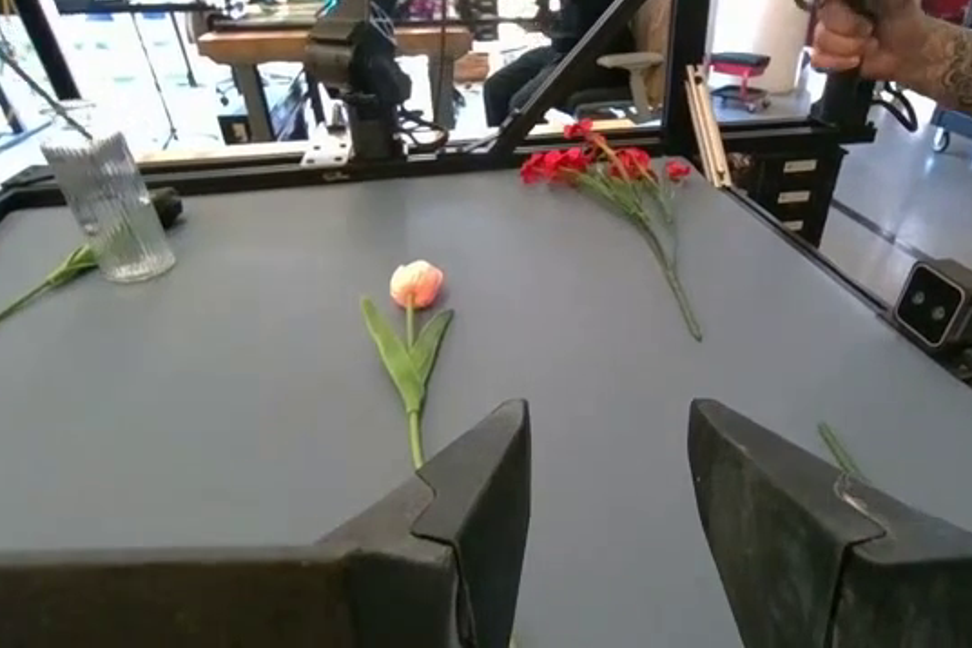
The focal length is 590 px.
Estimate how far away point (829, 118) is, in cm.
76.8
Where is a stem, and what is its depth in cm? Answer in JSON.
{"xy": [31, 294], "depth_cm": 45.1}
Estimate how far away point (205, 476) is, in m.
0.30
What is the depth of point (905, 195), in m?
2.87
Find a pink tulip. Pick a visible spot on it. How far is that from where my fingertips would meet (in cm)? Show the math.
Where the fingertips would meet: pixel (610, 429), depth ≈ 11.0 cm
Pink tulip: pixel (414, 285), depth ≈ 42.4 cm
Ahead = object depth - fingertip depth = 42.4 - 11.0 = 31.4 cm
Right of the fingertips ≈ -11.2 cm
Down from the fingertips ≈ -4.9 cm
Straight-line distance = √(ahead² + right² + down²) = √(31.4² + (-11.2)² + (-4.9)²) = 33.7 cm
